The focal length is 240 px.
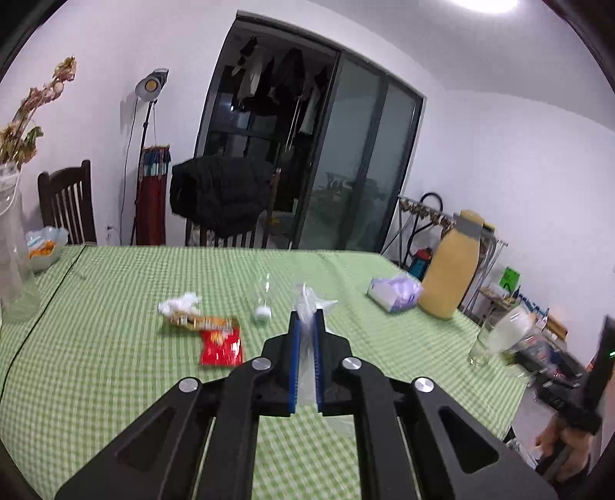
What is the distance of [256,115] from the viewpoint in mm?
3006

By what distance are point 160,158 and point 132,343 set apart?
1.42 m

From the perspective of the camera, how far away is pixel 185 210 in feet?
3.29

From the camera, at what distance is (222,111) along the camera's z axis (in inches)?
109.95

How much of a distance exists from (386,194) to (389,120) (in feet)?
2.96

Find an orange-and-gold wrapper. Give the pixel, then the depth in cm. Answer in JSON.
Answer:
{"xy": [200, 321], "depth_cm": 37.3}

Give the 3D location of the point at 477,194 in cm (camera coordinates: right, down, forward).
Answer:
(194.8, -74.9, 207.4)

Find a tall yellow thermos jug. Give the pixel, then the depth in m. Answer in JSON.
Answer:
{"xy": [452, 265], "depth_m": 0.555}

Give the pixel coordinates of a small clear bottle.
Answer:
(265, 298)

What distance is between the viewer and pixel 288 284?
592mm

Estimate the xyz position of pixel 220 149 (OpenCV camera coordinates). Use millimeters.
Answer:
(-1260, -1636, 3060)

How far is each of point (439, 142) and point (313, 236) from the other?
2.13m

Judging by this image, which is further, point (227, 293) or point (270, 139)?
point (270, 139)

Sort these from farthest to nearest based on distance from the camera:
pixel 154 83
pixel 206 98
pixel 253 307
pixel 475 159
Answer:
pixel 475 159 → pixel 206 98 → pixel 154 83 → pixel 253 307

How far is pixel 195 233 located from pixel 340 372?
7.368 feet

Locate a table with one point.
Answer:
(115,384)

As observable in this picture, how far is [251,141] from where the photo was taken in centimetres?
318.5

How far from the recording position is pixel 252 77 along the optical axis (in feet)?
7.32

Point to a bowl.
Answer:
(44, 246)

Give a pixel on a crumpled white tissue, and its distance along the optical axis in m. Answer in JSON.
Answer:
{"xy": [180, 302], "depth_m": 0.397}

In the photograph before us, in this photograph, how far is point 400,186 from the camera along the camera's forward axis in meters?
2.64

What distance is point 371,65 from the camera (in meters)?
1.78

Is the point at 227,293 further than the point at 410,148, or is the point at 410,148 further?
the point at 410,148
